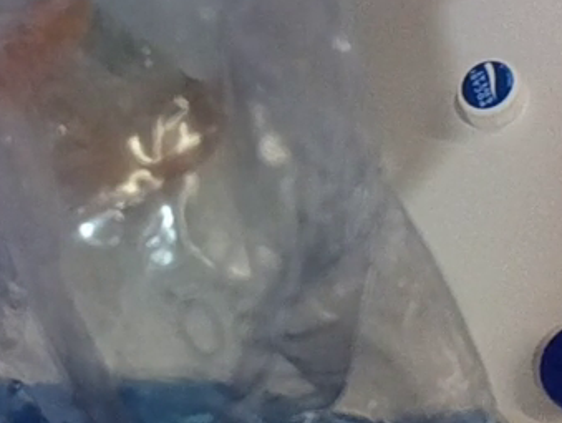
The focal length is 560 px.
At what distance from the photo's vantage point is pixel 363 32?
12.18 inches

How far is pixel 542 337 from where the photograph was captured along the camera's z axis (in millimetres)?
194

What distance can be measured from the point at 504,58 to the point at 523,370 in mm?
140

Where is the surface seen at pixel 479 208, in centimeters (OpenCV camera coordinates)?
(8.4, 0.0, 23.0)

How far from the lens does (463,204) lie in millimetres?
235

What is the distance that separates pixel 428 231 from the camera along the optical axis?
241 mm

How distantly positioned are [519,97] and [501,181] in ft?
0.121

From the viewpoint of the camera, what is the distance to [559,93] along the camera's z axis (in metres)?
0.224

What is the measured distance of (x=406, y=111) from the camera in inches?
10.69

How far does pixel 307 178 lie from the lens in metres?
0.283

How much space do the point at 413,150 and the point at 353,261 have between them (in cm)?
5.9

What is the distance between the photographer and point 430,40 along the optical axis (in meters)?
0.279

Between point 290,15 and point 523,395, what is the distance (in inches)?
9.97

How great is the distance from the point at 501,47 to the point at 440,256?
0.104m

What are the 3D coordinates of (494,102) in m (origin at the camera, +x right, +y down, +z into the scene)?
(0.092, -0.044, 0.227)

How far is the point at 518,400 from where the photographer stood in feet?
0.624

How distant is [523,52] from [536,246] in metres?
0.093

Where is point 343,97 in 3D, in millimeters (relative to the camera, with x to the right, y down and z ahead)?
(34, -60, 297)
